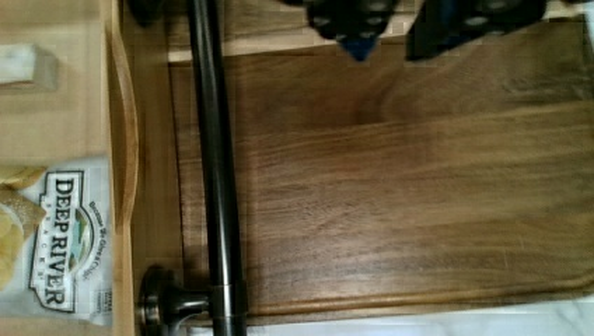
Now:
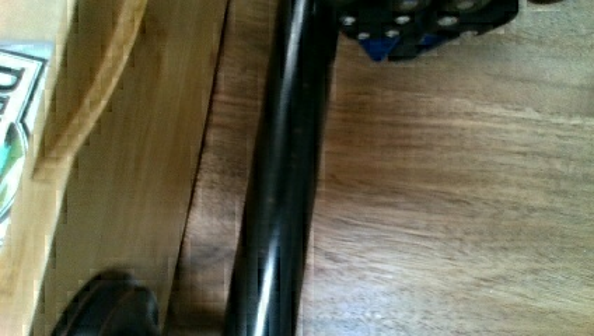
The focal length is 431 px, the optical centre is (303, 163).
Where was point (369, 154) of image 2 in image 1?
[250, 174]
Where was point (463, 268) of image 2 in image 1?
[310, 222]
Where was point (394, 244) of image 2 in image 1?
[273, 219]
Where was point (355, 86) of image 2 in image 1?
[234, 138]
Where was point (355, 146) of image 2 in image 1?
[241, 172]
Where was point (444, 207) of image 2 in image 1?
[295, 193]
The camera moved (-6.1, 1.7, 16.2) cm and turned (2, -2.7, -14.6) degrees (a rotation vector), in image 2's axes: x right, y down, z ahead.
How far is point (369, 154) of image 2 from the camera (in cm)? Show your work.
Match in image 1: (250, 174)
Lens distortion: small
Corrected for the turn = (250, 174) rotated by (-2, 2.7, 14.6) degrees = (267, 178)
Parallax in x = 267 - 369 = -102 px
Pixels from centre = 267 - 303 = -36 px
Depth = (focal length × move right - pixels from centre × move ahead) / parallax = (431 × (-6.1) - (-36) × 16.2) / (-102) = (-2629.1 - (-583.2)) / (-102) = -2045.9 / (-102) = 20.1 cm
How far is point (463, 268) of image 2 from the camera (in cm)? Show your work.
Match in image 1: (310, 222)
Lens distortion: small
Corrected for the turn = (310, 222) rotated by (-2, 2.7, 14.6) degrees = (313, 240)
Parallax in x = 313 - 463 = -150 px
Pixels from centre = 313 - 303 = 10 px
Depth = (focal length × move right - pixels from centre × move ahead) / parallax = (431 × (-6.1) - 10 × 16.2) / (-150) = (-2629.1 - 162) / (-150) = -2791.1 / (-150) = 18.6 cm
